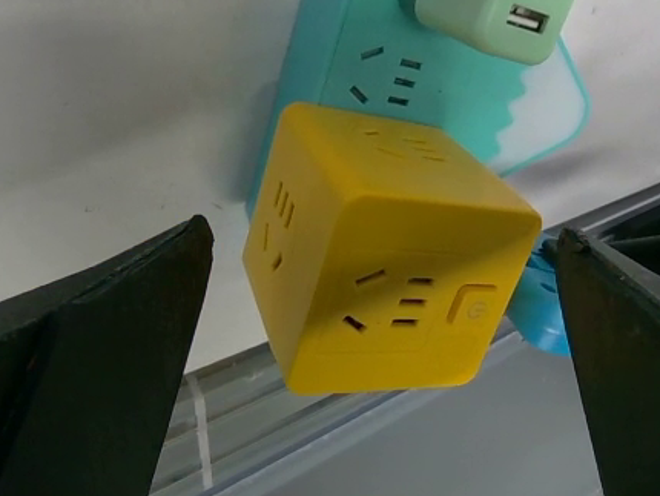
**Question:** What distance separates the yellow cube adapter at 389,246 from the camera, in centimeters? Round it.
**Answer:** 14 cm

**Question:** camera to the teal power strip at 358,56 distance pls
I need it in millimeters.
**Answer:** 181 mm

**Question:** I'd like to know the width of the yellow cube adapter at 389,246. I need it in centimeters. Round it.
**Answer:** 8 cm

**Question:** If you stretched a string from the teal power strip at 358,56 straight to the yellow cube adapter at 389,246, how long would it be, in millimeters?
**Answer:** 65 mm

